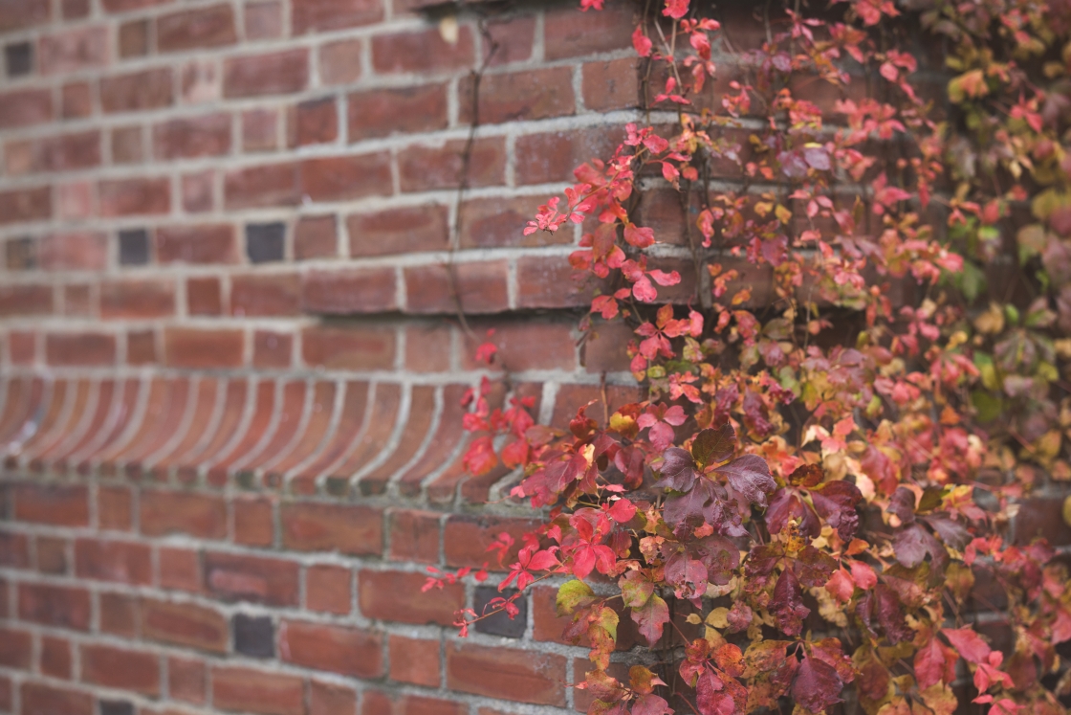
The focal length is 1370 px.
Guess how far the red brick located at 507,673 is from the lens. 1.91m.
